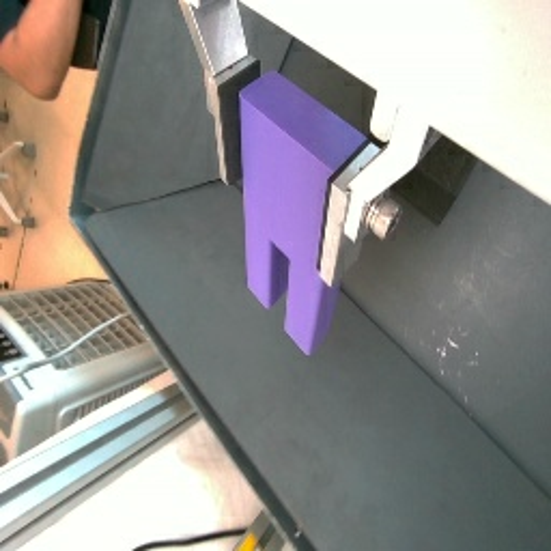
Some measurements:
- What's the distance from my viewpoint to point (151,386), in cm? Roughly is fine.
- 49 cm
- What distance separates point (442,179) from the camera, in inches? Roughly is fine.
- 15 in
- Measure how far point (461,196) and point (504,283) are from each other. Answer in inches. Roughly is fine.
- 3 in
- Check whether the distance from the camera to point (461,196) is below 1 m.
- Yes
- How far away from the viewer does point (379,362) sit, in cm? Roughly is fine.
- 41 cm
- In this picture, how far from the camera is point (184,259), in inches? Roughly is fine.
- 19 in
